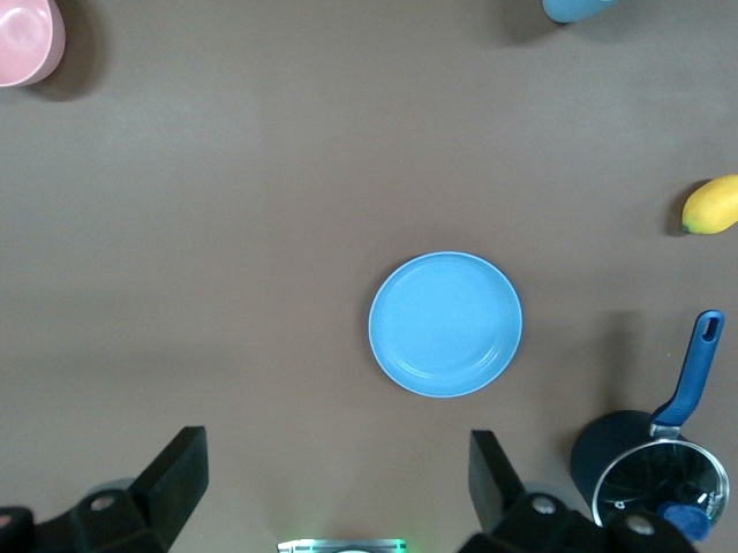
Operator: Please tell me the depth of the blue plate located at (x=446, y=324) as seen from the camera. Answer in a sentence.
Robot: The blue plate located at (x=446, y=324) appears at a camera distance of 23.4 inches.
Operator: In three-dimensional space, how far apart are the blue plate located at (x=446, y=324) and the spot at pixel (x=97, y=320)? Answer in a sentence.
Robot: The distance of the blue plate located at (x=446, y=324) from the spot at pixel (x=97, y=320) is about 18.5 inches.
Operator: Compute the depth of the spot at pixel (x=60, y=383) in camera coordinates. Answer in a sentence.
Robot: In camera coordinates, the spot at pixel (x=60, y=383) has a depth of 24.4 inches.
Operator: Determine the additional camera distance of the spot at pixel (x=644, y=381) over the spot at pixel (x=60, y=99). Answer in a sentence.
Robot: In this image, the spot at pixel (x=644, y=381) is behind the spot at pixel (x=60, y=99) by roughly 3.2 inches.
Operator: how far apart the spot at pixel (x=60, y=99) and the spot at pixel (x=60, y=383)
Answer in a sentence.
Robot: Measured in 3D, the distance from the spot at pixel (x=60, y=99) to the spot at pixel (x=60, y=383) is 14.9 inches.
Operator: From this vantage point, how far off is the spot at pixel (x=97, y=320)? Answer in a sentence.
Robot: Relative to the camera, the spot at pixel (x=97, y=320) sits at a depth of 23.6 inches.
